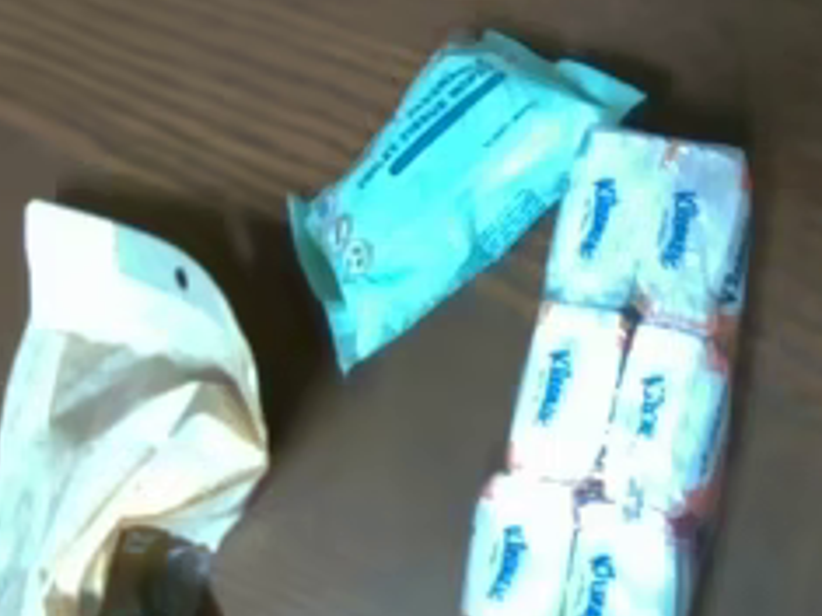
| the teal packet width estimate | 57 millimetres |
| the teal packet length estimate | 112 millimetres |
